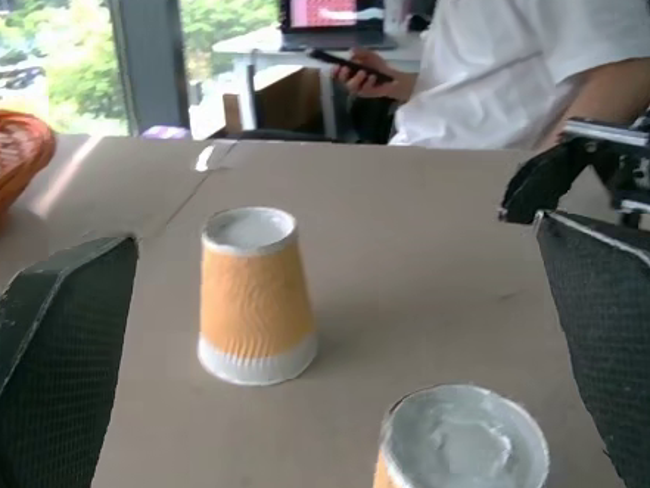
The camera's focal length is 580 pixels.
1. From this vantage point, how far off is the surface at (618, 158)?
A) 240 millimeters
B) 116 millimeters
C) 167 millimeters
A)
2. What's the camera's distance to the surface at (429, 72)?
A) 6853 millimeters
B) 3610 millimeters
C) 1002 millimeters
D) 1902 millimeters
C)
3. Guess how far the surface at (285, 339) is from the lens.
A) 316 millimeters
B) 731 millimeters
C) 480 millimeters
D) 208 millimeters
A)
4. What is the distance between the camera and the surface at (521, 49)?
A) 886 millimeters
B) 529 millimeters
A)
